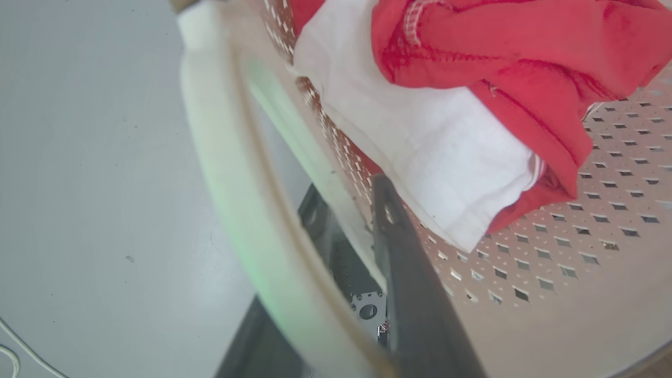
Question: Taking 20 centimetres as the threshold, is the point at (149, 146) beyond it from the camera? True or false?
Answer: True.

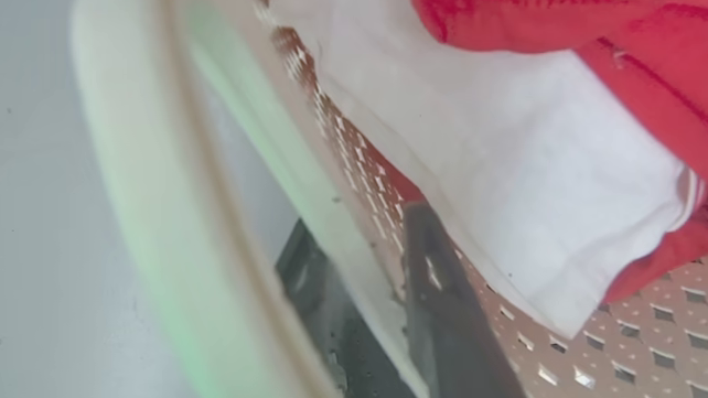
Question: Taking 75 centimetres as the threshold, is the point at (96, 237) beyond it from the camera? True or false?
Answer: False.

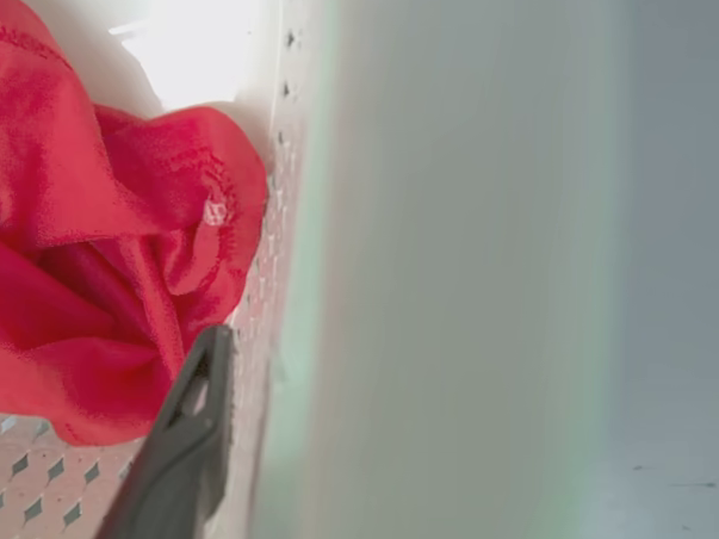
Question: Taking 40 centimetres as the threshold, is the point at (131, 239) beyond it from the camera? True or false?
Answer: False.

